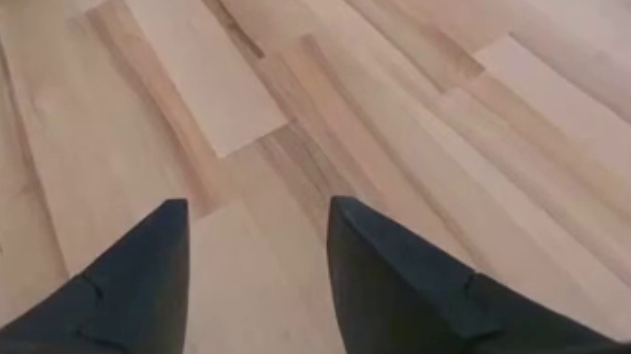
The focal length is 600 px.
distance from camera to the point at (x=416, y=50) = 0.328 m
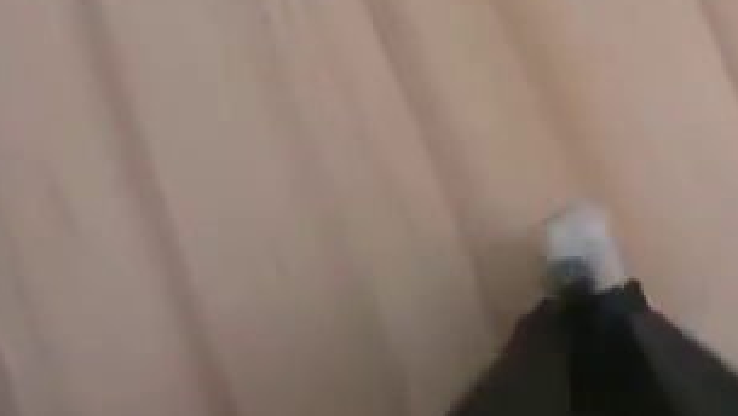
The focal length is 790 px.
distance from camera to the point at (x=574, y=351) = 0.098 m
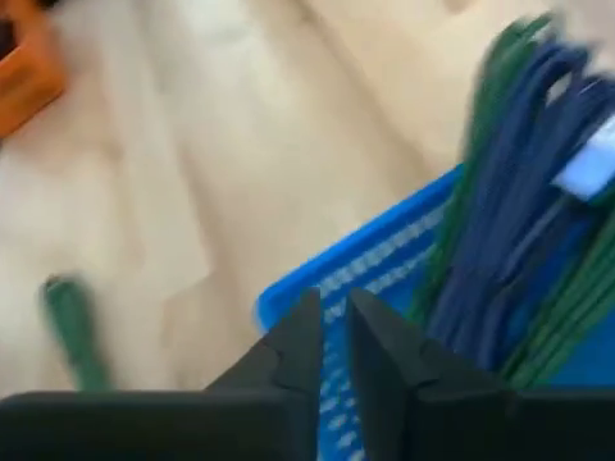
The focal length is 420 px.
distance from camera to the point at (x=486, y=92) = 0.143 m
